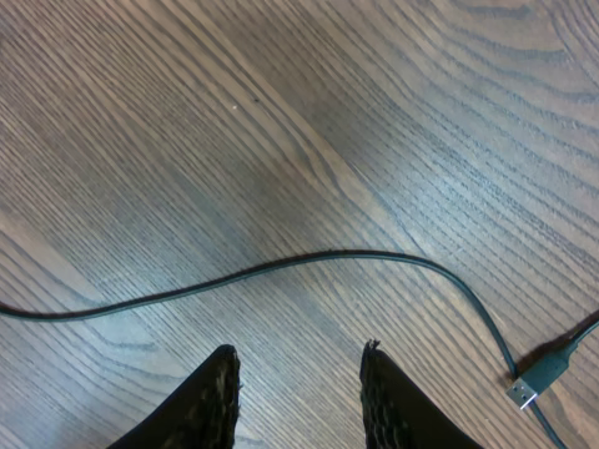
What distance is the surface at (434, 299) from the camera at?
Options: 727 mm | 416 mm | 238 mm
238 mm
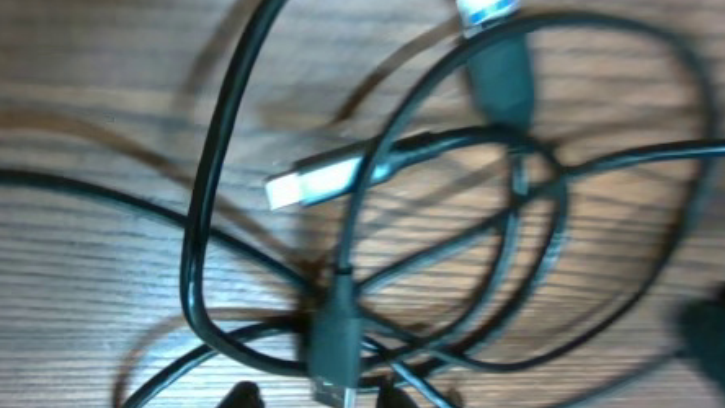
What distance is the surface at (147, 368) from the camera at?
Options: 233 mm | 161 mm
161 mm
